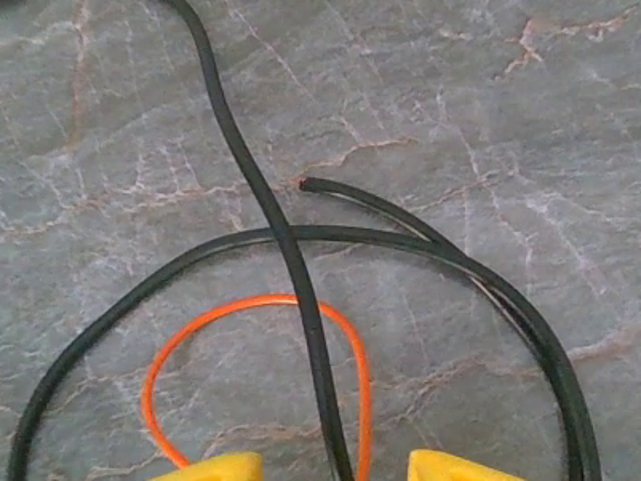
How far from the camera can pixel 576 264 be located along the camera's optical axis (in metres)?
0.127

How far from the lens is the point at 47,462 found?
5.41 inches

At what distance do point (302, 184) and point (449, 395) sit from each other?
55mm

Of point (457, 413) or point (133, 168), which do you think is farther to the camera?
point (133, 168)

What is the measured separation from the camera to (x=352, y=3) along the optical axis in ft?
0.480

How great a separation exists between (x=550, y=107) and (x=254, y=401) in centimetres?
8.9

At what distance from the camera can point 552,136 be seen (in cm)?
13.3

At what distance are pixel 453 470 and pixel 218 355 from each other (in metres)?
0.067

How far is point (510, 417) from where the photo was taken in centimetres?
12.3

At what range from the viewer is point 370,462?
0.126 meters

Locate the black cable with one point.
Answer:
(253, 176)

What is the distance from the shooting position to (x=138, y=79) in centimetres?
15.2

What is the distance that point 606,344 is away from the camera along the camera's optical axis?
0.403 ft

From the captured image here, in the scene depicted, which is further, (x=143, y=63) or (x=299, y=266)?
(x=143, y=63)

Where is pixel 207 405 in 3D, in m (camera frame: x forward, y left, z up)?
(0.134, 0.024, -0.035)

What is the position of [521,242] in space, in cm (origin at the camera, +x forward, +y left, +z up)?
(12.9, -4.2, 0.0)

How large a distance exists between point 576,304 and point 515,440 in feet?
0.098
